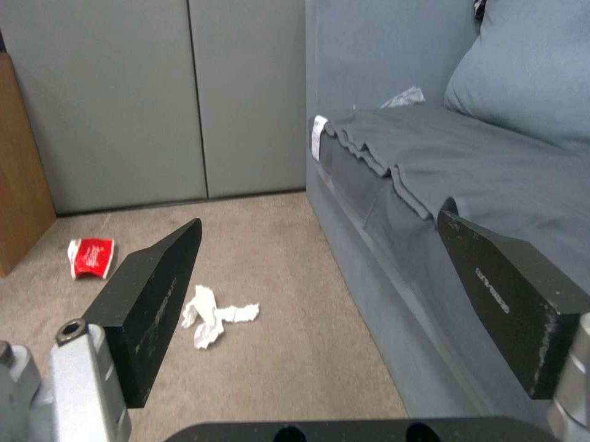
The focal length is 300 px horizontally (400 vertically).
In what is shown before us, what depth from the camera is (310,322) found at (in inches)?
25.68

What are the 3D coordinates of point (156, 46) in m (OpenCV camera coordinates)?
(-0.399, -0.376, 0.851)

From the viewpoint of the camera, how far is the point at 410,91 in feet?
3.021

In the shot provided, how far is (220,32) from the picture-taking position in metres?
0.868

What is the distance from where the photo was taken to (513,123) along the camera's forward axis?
65.5cm

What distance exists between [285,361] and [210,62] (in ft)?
2.263

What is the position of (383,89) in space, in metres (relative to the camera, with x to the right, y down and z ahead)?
(0.263, -0.297, 0.893)

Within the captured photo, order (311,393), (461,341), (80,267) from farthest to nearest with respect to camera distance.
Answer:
1. (80,267)
2. (311,393)
3. (461,341)

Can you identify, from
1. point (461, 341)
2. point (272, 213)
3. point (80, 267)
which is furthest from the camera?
point (272, 213)

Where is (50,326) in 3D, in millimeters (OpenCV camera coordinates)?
(-537, 174, 649)

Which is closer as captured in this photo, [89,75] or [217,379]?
[217,379]

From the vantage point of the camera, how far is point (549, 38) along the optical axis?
0.620 meters

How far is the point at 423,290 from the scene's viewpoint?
0.379 meters

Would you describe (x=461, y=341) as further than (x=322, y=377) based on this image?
No

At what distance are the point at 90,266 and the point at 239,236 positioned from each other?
0.388m

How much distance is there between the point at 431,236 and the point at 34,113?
1.080m

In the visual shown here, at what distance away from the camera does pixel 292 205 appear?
1067 mm

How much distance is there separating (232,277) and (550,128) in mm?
725

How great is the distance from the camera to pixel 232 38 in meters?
0.883

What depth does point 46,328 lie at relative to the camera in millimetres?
643

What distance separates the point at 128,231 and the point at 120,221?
79 millimetres

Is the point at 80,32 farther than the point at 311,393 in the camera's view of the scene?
Yes

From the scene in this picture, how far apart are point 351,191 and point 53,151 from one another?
3.024 ft
